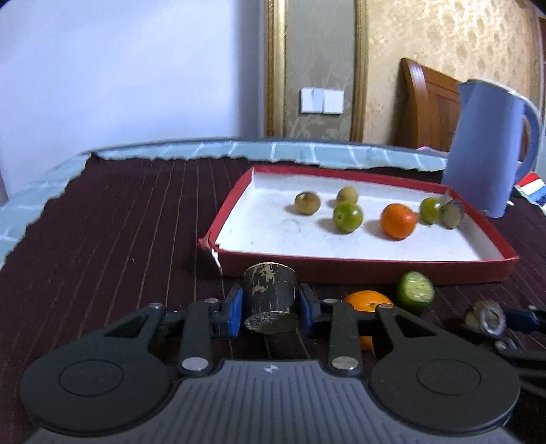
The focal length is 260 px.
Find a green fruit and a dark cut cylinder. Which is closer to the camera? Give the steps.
Green fruit: at (347, 218), depth ≈ 26.2 cm
Dark cut cylinder: at (270, 284), depth ≈ 13.5 cm
Compare the depths: 13.5 < 26.2
Closer: dark cut cylinder
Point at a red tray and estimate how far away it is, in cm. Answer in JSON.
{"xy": [256, 225], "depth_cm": 28.3}
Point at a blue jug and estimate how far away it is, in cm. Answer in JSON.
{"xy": [482, 170], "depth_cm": 30.8}
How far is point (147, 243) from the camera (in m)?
0.26
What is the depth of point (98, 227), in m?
0.28
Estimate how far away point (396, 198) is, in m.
0.35
